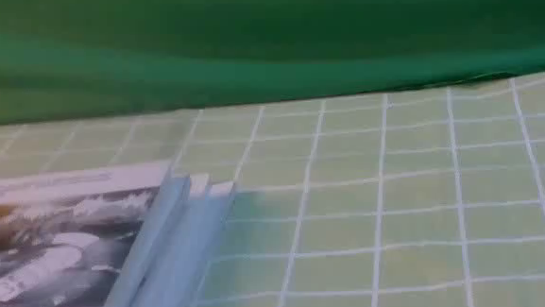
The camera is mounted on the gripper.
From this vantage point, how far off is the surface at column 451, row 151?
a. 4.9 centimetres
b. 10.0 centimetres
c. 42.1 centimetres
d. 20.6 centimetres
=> c
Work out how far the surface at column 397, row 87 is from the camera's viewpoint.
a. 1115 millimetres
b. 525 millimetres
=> b
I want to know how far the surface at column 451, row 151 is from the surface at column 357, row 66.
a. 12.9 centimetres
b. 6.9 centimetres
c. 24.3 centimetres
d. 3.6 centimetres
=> a
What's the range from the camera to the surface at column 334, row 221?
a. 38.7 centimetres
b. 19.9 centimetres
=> a
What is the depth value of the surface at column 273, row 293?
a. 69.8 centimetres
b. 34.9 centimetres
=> b
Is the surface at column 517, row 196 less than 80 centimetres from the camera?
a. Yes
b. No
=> a
